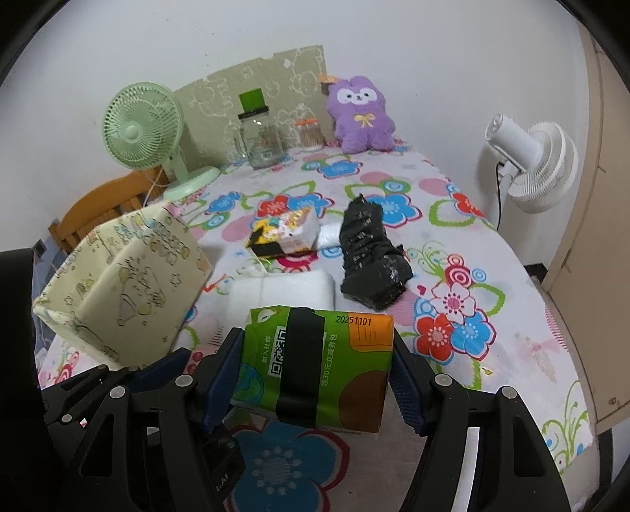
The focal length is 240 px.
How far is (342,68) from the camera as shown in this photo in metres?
0.447

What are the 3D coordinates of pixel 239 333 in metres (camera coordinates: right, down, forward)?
(-0.035, 0.030, 0.107)

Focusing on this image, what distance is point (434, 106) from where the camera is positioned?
0.489m

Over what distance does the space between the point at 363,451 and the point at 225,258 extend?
244mm

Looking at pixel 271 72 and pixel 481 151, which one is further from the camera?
pixel 481 151

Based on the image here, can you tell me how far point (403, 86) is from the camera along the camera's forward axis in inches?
18.24

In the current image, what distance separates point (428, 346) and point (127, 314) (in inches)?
8.88

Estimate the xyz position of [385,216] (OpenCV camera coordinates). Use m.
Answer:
(0.086, -0.064, 0.275)

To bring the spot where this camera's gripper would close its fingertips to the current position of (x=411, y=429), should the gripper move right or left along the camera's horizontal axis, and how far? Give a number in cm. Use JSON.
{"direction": "right", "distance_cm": 5.8}

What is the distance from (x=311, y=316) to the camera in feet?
0.353

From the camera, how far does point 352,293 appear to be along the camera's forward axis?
179 mm

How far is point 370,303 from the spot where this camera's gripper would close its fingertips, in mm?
64

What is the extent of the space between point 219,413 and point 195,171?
684 mm

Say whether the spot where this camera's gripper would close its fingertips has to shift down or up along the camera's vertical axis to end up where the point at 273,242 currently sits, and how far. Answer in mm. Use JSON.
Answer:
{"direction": "up", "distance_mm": 63}

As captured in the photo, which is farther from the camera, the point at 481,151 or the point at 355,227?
the point at 481,151

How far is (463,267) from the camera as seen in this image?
0.636 ft

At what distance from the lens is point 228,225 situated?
337 millimetres

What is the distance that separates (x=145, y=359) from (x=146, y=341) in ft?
0.051

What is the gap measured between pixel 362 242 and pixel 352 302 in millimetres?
50

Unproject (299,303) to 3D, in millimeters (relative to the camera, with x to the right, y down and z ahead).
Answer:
(-10, 25, 177)

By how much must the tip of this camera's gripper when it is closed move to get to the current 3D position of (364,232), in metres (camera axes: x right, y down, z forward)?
(0.042, -0.068, 0.072)

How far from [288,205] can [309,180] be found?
8.8 centimetres

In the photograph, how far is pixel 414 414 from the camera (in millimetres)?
66

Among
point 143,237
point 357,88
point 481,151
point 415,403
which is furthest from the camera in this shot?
point 481,151

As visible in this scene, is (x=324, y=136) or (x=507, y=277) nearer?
(x=507, y=277)

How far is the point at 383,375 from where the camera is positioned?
8.6 centimetres

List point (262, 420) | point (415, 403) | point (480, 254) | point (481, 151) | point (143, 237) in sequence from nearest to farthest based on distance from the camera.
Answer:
1. point (415, 403)
2. point (262, 420)
3. point (143, 237)
4. point (480, 254)
5. point (481, 151)
